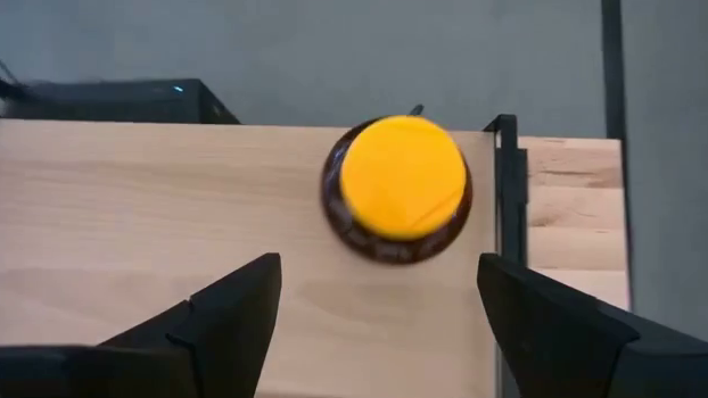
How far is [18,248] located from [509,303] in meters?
0.352

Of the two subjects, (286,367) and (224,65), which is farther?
(224,65)

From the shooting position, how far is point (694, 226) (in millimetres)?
1227

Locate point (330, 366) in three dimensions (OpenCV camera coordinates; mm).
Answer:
(-17, 120, 262)

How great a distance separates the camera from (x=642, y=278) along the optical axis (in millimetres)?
1192

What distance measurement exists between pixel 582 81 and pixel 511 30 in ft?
1.009

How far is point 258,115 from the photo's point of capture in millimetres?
1285

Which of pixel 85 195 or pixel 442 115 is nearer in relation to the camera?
pixel 85 195

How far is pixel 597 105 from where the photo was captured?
1.298 metres

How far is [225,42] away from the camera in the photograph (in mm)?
1320

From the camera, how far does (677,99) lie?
51.00 inches

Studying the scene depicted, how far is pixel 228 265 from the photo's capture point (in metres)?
0.273

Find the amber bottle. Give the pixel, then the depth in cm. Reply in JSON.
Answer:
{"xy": [403, 179], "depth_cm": 13.8}

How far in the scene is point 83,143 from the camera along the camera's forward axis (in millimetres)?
293

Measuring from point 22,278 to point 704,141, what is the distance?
5.822 ft

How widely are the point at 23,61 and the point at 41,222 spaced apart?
1.527 metres

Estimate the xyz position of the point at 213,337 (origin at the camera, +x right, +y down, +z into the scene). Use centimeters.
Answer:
(-2.5, 2.4, 6.4)

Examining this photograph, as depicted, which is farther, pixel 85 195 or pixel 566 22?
pixel 566 22
